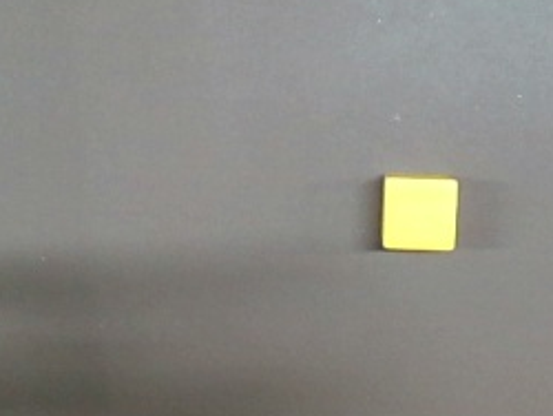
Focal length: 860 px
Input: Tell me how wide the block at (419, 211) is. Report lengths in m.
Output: It measures about 0.055 m.
